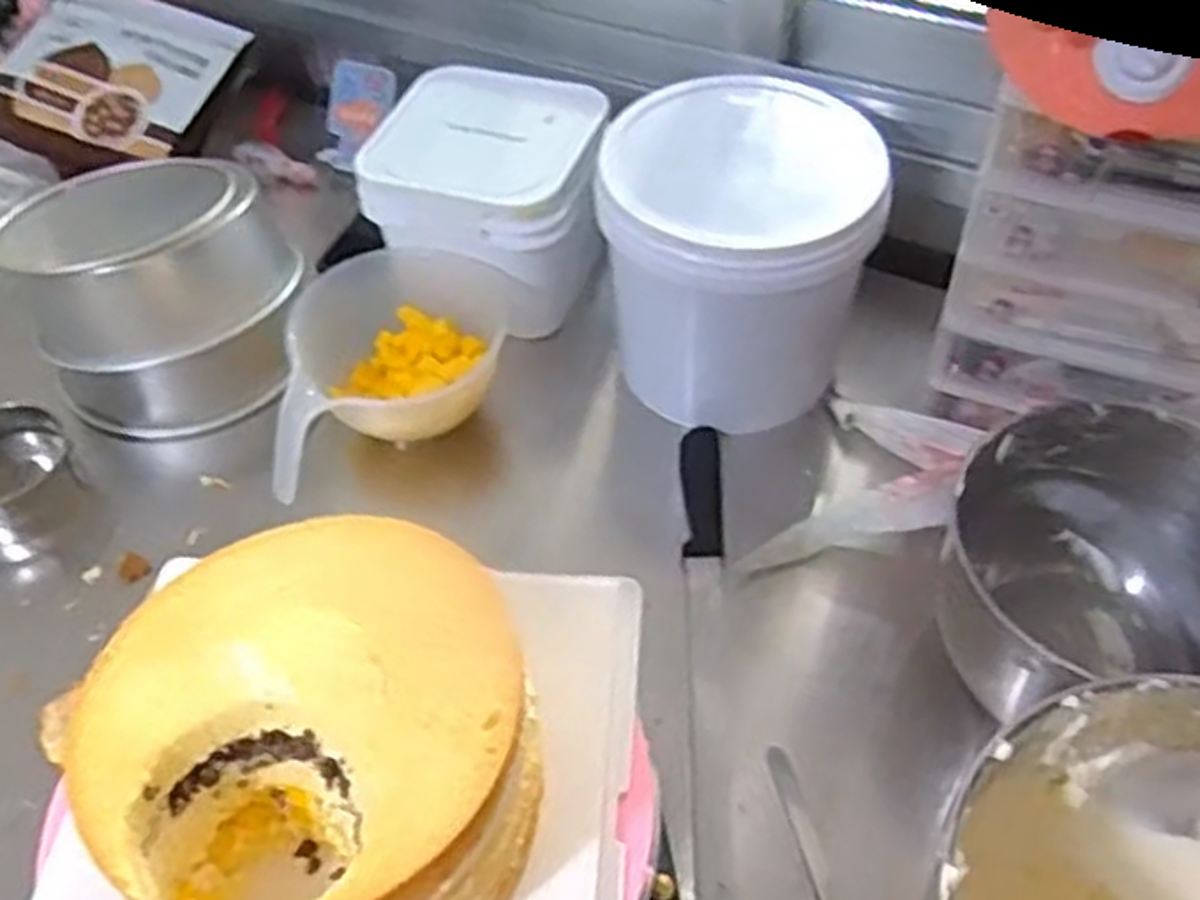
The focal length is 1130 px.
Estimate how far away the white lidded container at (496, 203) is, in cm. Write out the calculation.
Edge pixels: (511, 73), (513, 336)
True size ≈ 21.4 cm
Size in the image = √((513 - 511)² + (336 - 73)²) = 263 px
Distance from the camera = focal length · true size / size in the image = 1130 · 21.4 / 263 = 91.9 cm
